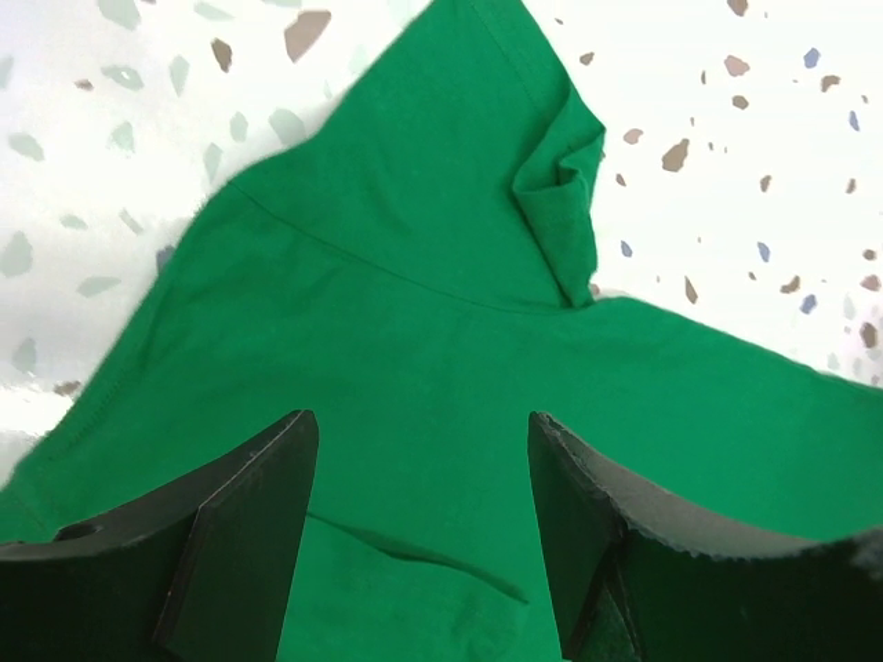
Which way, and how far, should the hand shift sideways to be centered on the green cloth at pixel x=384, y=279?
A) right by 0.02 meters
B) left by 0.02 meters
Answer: B
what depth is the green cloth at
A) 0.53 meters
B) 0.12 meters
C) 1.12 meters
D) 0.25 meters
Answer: D
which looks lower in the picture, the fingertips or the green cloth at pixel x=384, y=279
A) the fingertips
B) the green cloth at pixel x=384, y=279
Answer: A
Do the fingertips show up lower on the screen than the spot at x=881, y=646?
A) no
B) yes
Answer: A
